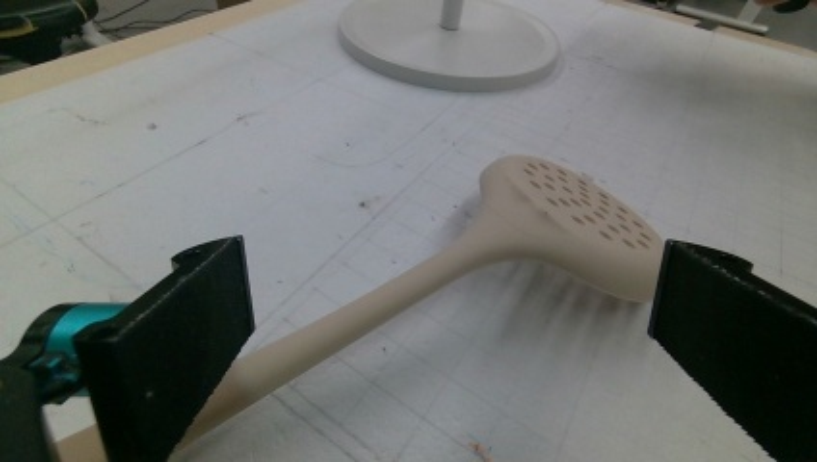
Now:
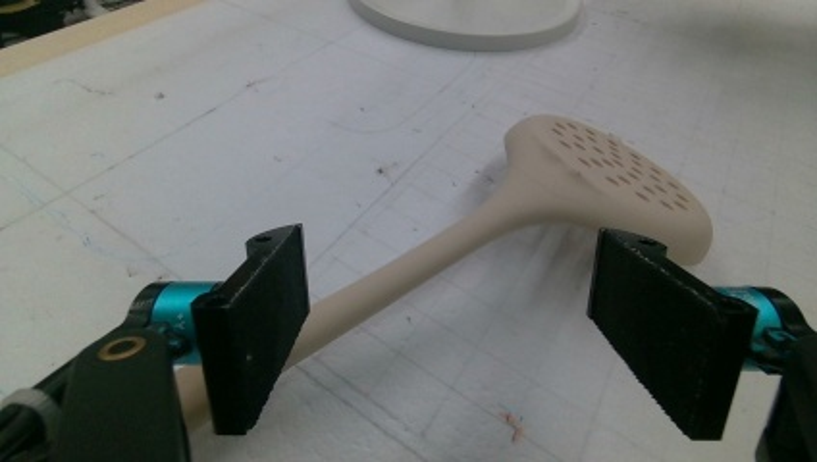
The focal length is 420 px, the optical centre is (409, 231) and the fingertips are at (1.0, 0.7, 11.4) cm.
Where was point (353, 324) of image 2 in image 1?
[329, 354]
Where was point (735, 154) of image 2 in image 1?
[699, 195]
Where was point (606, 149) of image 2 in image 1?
[575, 189]
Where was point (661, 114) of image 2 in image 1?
[632, 155]
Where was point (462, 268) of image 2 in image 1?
[438, 301]
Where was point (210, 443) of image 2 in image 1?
out of view
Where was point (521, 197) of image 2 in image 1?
[491, 234]
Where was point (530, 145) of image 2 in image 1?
[502, 184]
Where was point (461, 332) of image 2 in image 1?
[434, 362]
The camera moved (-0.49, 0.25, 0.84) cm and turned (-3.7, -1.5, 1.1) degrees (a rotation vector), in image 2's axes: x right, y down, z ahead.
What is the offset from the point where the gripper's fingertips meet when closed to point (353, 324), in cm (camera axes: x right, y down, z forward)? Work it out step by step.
Match in image 1: (329, 354)
Lens distortion: small
Without the rotation = (329, 354) rotated by (3.7, 1.5, -1.1) degrees = (344, 326)
Parallax in x = 344 - 353 = -9 px, too small to triangulate
Depth by eye ≈ 15.8 cm
Right of the camera = (x - centre x) × depth / focal length = (353 - 409) × 15.8 / 420 = -2.1 cm
Down from the camera = (y - centre y) × depth / focal length = (324 - 231) × 15.8 / 420 = 3.5 cm
Offset = (right, down, depth) - fingertips = (-2.1, 3.5, 15.8) - (1.0, 0.7, 11.4) = (-3.1, 2.8, 4.4) cm
Between the fingers? no
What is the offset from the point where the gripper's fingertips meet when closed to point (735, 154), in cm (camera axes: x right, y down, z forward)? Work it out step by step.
Match in image 1: (699, 195)
Lens distortion: small
Without the rotation = (699, 195) rotated by (3.7, 1.5, -1.1) degrees = (717, 161)
Parallax in x = 717 - 735 = -18 px
Pixels from centre = 717 - 409 = 308 px
Depth = (focal length × move right - pixels from centre × move ahead) / parallax = (420 × (-0.49) - 308 × 0.84) / (-18) = (-205.8 - 258.72) / (-18) = -464.52 / (-18) = 25.8 cm
Right of the camera ≈ 20.3 cm
Down from the camera ≈ -4.7 cm
Offset = (right, down, depth) - fingertips = (20.3, -4.7, 25.8) - (1.0, 0.7, 11.4) = (19.3, -5.4, 14.4) cm
Between the fingers? no
